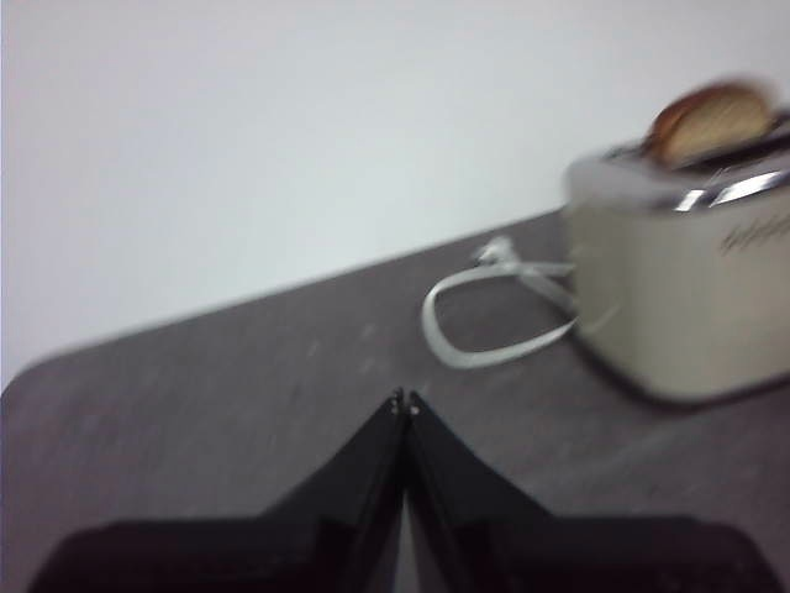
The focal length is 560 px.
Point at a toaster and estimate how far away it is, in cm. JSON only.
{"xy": [679, 247], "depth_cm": 36.0}
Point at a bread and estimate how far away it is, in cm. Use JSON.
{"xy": [725, 114], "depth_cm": 41.0}
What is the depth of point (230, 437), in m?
0.519
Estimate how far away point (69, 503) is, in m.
0.479
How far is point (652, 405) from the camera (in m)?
0.445
